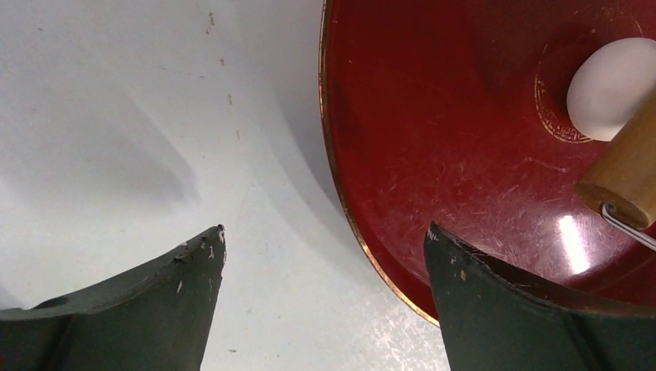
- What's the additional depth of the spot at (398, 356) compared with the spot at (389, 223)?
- 1.2 inches.
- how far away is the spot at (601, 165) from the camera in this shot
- 5.7 inches.
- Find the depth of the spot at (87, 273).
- 6.1 inches.
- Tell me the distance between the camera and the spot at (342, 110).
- 6.3 inches.
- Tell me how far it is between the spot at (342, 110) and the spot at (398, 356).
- 5.9 inches.
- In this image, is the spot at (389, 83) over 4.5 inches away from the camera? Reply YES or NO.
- YES.
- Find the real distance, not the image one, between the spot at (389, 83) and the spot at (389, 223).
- 2.7 inches.
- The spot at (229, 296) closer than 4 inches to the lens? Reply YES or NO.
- NO.
